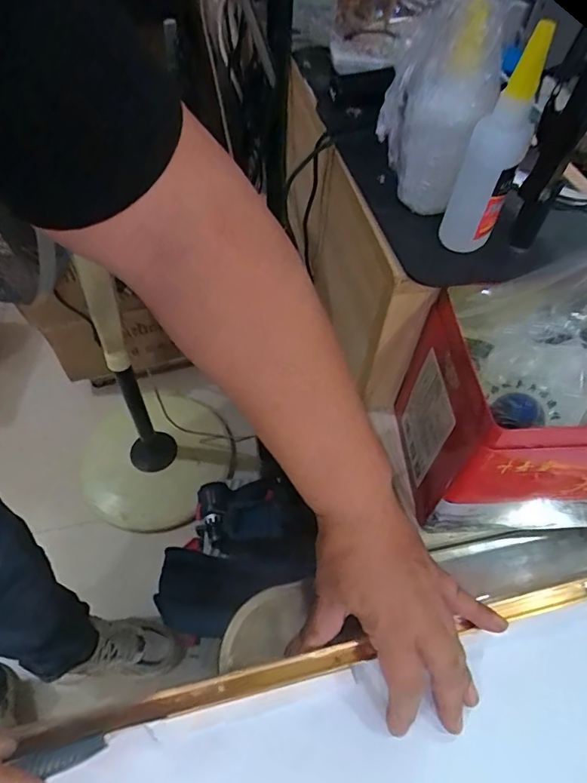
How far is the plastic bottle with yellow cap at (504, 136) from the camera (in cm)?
33.0
